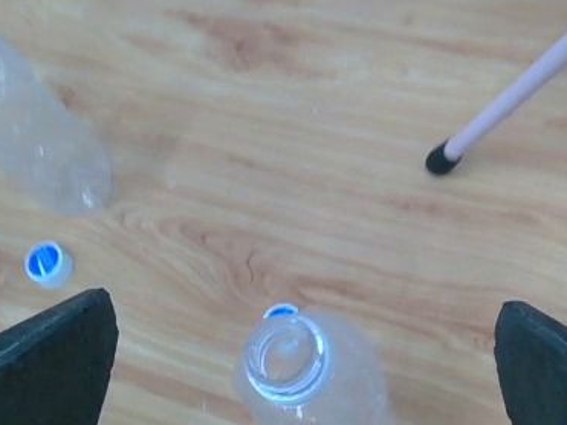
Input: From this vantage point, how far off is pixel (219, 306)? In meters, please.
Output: I'd say 0.464 meters.
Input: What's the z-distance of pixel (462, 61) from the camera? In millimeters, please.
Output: 513 millimeters.
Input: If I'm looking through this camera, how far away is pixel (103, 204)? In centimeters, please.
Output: It's about 52.5 centimeters away.
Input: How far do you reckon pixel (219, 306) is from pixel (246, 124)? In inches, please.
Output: Roughly 6.0 inches in a straight line.
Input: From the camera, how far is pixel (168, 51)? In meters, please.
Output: 0.586 meters or so.
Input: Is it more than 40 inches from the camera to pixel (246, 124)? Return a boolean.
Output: False
